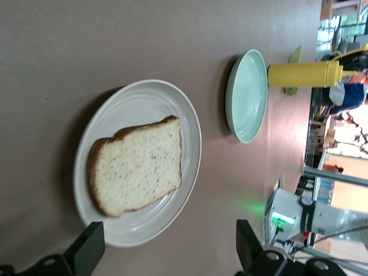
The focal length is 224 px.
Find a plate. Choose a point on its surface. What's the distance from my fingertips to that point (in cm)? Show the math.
Where the fingertips would meet: pixel (171, 224), depth ≈ 16.4 cm
Plate: pixel (138, 97), depth ≈ 25.0 cm
Ahead = object depth - fingertip depth = 25.0 - 16.4 = 8.6 cm
Right of the fingertips ≈ -4.3 cm
Down from the fingertips ≈ -11.0 cm
Total distance = √(ahead² + right² + down²) = √(8.6² + (-4.3)² + (-11.0)²) = 14.6 cm
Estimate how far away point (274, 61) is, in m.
0.663
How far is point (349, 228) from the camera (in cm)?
73.4
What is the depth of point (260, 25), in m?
0.542
